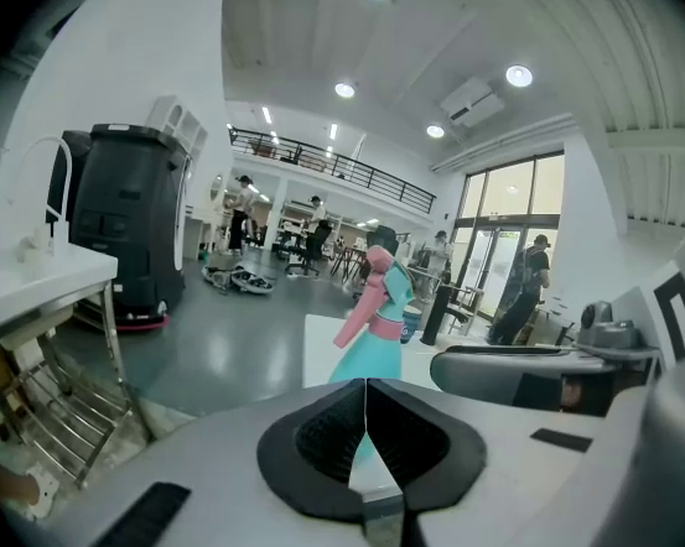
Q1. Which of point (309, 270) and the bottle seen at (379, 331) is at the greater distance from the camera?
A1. It's point (309, 270).

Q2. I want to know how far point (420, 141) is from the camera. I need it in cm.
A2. The camera is 492 centimetres from point (420, 141).

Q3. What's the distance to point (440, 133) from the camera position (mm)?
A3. It's roughly 4141 millimetres from the lens.

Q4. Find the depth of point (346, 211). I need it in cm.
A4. The depth is 577 centimetres.

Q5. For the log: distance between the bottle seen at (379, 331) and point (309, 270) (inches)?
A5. Just about 147 inches.

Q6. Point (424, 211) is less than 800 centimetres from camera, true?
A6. yes

